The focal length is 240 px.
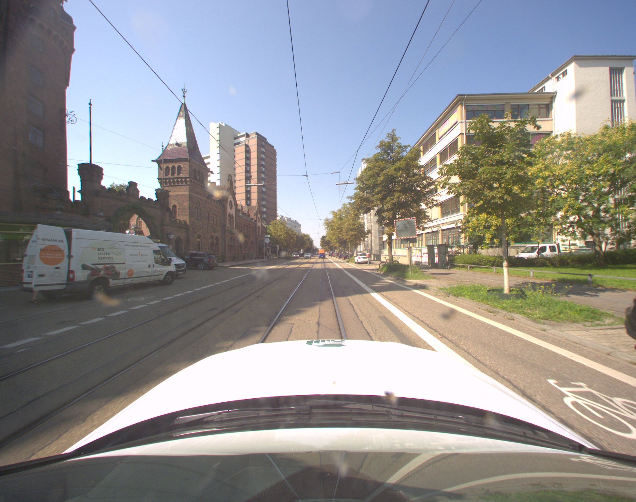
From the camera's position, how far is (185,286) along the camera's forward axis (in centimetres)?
1184

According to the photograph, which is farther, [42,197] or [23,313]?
[42,197]

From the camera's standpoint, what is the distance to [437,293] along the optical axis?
852 centimetres

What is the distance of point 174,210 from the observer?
88.7 feet

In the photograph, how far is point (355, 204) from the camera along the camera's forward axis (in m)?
17.3

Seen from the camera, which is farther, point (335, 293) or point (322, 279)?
point (322, 279)

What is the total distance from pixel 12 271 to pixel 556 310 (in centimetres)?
1907

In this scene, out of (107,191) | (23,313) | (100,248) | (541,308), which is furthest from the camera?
(107,191)

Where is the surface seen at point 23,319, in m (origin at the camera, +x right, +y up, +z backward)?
(-7.86, -1.82, -6.25)

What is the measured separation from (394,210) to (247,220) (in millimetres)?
36225

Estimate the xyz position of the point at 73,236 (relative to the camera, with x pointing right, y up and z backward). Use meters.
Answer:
(-9.95, 0.53, -9.53)

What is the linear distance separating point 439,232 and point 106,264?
39487mm

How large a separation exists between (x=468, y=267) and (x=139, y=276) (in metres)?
19.0

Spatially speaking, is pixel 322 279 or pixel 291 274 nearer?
pixel 322 279

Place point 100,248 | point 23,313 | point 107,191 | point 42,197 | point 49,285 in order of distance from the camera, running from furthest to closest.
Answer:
point 107,191 > point 42,197 > point 100,248 > point 49,285 > point 23,313

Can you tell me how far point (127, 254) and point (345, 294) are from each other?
9.51 m

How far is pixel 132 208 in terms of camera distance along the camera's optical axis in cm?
1996

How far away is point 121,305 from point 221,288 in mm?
3698

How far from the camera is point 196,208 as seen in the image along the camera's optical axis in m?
28.1

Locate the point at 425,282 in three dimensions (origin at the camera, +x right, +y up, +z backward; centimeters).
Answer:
(484, -153, -1121)

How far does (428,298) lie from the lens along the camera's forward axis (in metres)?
7.74

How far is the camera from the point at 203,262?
72.3 feet

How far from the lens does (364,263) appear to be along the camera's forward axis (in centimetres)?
3236
